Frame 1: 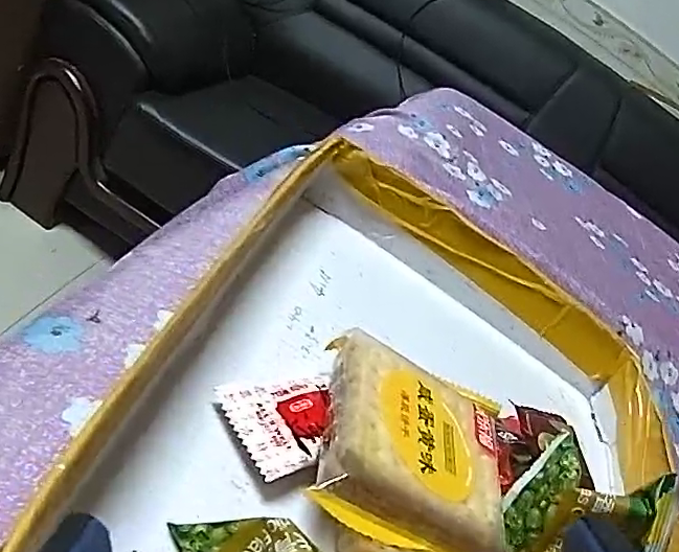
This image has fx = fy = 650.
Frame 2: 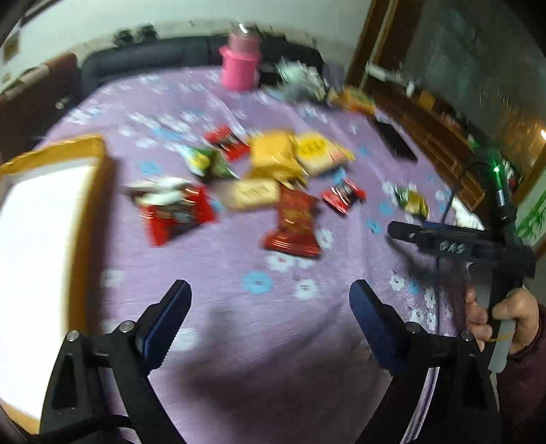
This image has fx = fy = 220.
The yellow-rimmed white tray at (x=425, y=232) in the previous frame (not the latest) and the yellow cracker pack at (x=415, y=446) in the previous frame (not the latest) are 16.7 cm apart.
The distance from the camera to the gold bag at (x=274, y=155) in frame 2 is 22.8 cm.
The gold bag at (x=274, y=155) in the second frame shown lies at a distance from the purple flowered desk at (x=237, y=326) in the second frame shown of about 17.4 cm.
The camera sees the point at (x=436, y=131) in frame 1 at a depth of 57.3 cm.
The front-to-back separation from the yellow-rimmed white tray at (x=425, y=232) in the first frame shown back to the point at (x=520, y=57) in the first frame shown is 110.3 cm.
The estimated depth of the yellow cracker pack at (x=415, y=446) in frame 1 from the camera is 20.2 cm.
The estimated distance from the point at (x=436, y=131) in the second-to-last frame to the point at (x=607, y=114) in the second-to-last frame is 108.1 cm.
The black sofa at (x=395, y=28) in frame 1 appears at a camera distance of 147.7 cm.
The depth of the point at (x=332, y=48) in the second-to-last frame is 146.2 cm.
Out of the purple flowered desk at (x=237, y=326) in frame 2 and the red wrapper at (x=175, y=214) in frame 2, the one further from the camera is the red wrapper.
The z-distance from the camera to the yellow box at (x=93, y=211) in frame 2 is 15.0 cm.
